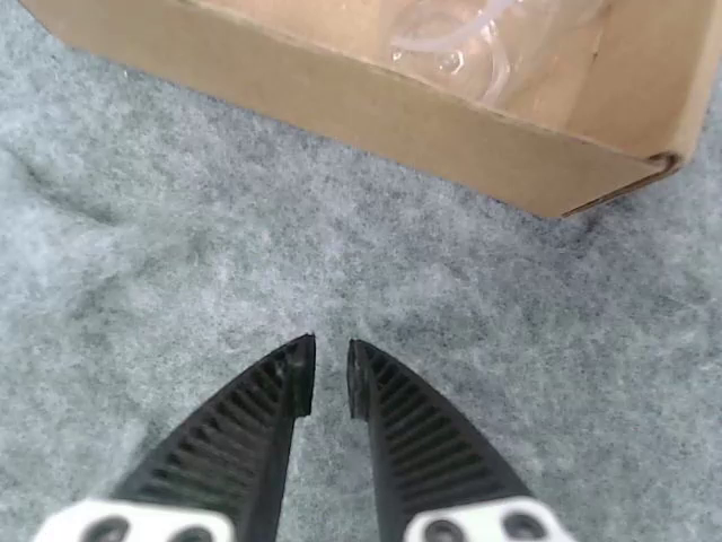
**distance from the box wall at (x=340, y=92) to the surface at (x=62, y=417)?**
10.8 cm

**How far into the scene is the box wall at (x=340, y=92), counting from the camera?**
11.2 cm

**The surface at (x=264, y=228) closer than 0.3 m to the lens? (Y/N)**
Y

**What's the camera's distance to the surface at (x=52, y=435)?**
13.2 cm

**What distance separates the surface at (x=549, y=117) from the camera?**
14.9 cm

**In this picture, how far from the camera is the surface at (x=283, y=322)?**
13.9 cm

